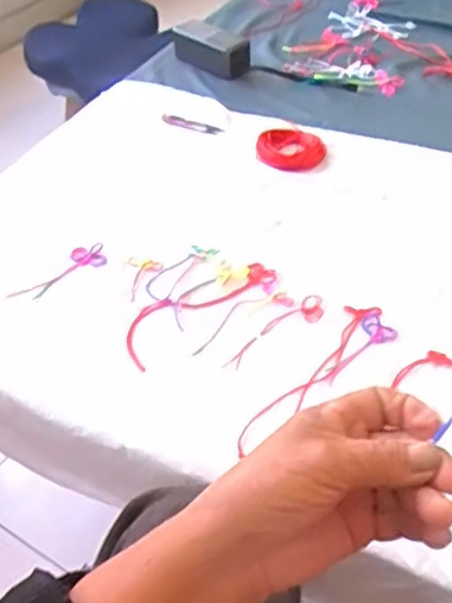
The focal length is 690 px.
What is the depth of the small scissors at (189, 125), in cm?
96.8
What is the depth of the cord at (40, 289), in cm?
75.6
